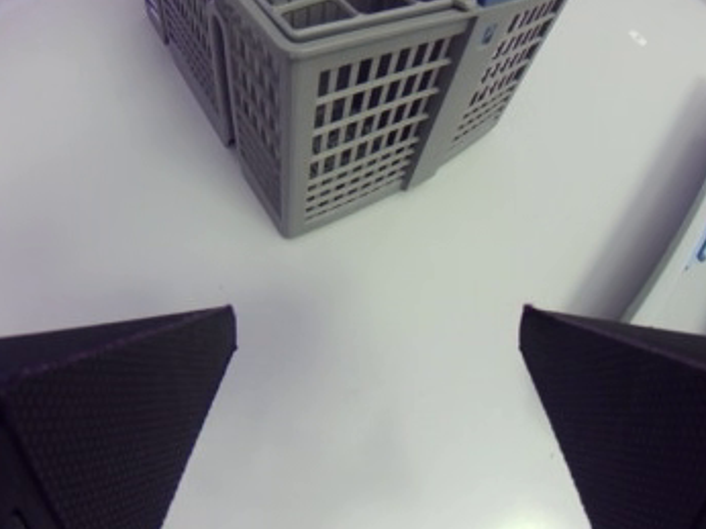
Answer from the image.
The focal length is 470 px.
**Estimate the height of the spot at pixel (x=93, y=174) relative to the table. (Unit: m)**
0.000 meters

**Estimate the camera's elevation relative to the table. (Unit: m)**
0.197 meters

